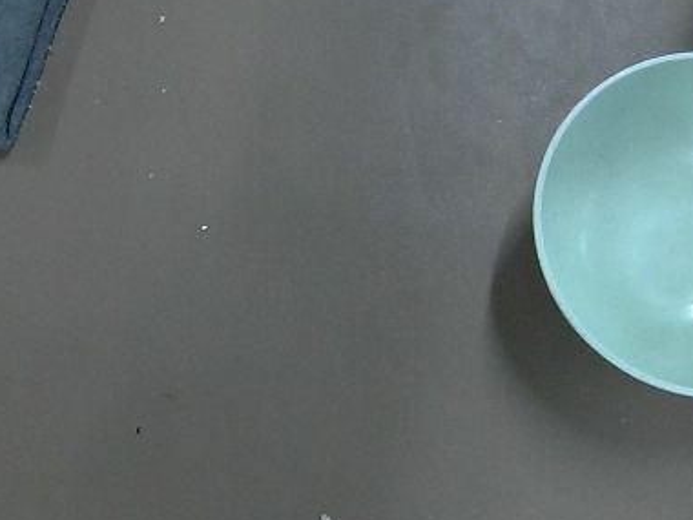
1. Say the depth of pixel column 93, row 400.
37.4 cm
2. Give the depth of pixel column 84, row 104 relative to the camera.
39.7 cm
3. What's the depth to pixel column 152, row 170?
38.9 cm
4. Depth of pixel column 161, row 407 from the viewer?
37.1 cm
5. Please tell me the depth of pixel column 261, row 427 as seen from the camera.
36.6 cm
